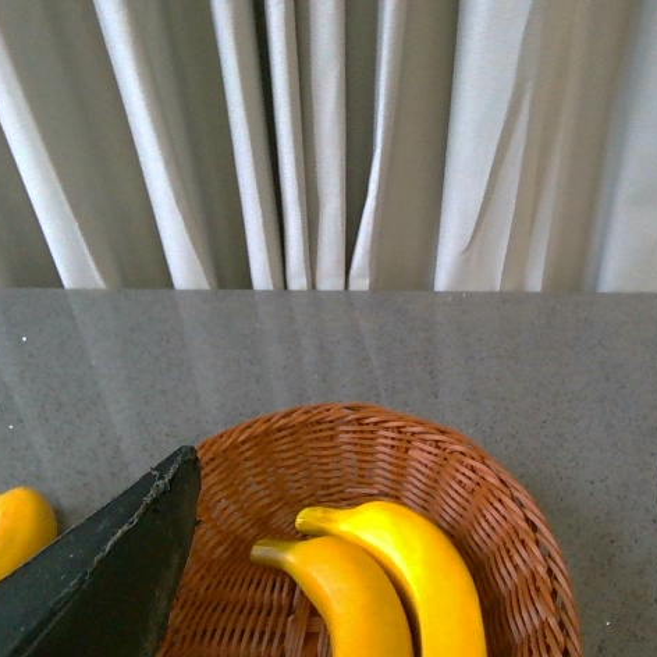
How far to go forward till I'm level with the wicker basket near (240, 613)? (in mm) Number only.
113
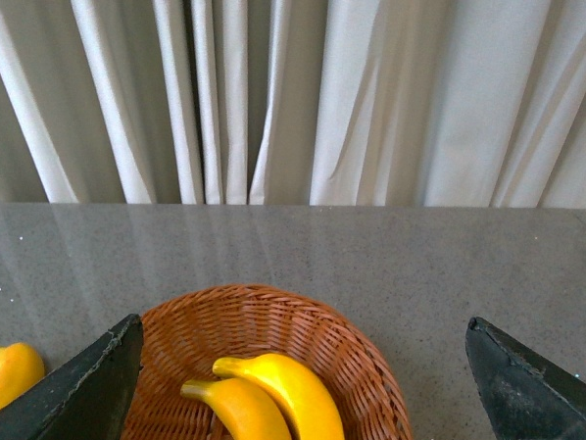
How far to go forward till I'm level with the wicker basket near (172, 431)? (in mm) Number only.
112
